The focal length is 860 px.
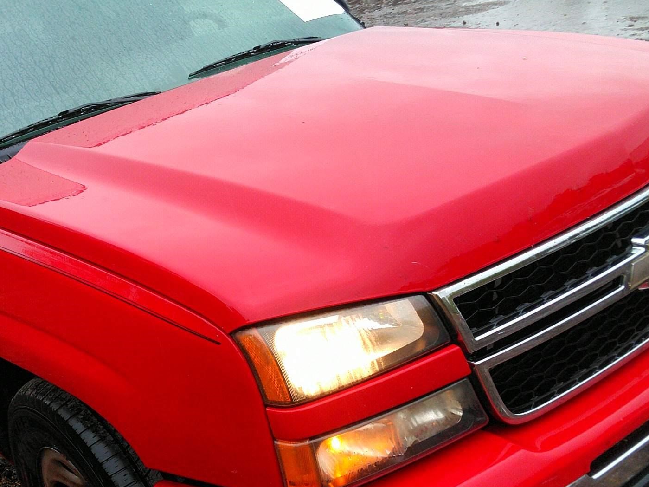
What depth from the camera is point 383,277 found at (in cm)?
155

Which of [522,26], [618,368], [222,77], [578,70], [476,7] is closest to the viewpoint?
[618,368]

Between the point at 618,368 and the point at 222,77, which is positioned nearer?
the point at 618,368

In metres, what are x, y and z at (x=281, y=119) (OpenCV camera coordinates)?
(-0.11, -0.31, 2.16)

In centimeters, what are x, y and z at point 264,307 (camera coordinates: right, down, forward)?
(-11, 11, 149)

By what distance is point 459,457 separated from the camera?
1.60 m

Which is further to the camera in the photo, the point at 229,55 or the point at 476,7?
the point at 476,7

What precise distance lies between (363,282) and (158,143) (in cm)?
81

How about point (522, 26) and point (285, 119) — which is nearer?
point (285, 119)

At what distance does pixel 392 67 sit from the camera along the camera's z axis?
248 cm

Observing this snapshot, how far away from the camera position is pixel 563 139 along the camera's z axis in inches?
72.7

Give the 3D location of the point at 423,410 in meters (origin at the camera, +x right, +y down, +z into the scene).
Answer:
(0.18, 0.31, 1.58)

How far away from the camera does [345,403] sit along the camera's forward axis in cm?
150

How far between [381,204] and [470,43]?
1.18 metres

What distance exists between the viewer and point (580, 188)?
1.76 metres

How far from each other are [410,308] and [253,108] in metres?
0.93

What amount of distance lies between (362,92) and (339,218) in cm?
72

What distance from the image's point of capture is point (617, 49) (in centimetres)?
247

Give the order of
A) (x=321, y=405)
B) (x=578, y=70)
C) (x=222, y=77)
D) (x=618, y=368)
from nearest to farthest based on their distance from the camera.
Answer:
(x=321, y=405), (x=618, y=368), (x=578, y=70), (x=222, y=77)

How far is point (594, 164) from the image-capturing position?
1.81 meters

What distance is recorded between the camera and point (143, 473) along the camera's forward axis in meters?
1.81

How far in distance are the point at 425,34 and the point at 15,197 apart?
4.97 ft

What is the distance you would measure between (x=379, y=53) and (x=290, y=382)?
1.46 m
